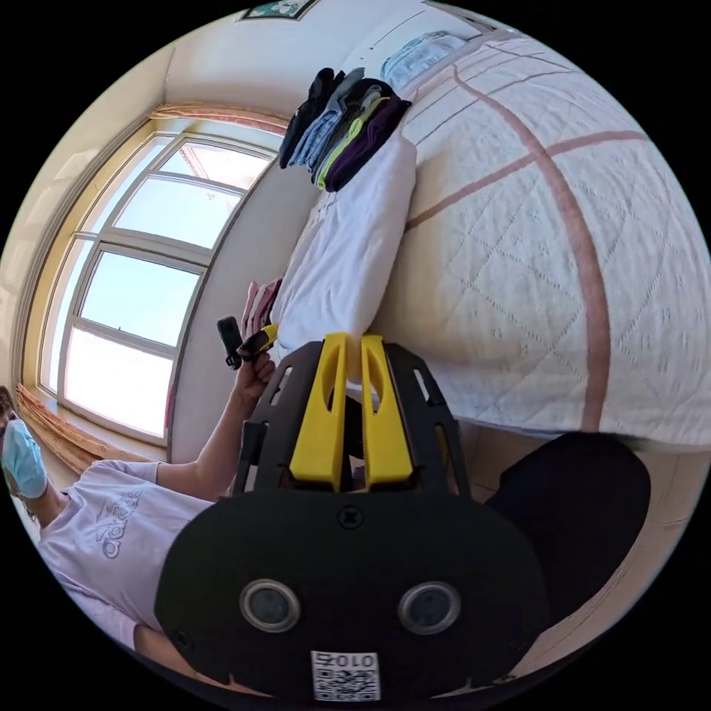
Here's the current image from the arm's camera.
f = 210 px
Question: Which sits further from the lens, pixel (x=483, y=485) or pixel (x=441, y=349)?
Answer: Pixel (x=483, y=485)

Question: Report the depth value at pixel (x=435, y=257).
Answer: 12.9 cm

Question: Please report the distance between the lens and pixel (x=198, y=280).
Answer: 107.6 cm

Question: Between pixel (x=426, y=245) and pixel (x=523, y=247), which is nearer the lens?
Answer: Pixel (x=523, y=247)

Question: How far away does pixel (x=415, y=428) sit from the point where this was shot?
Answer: 7.1 cm

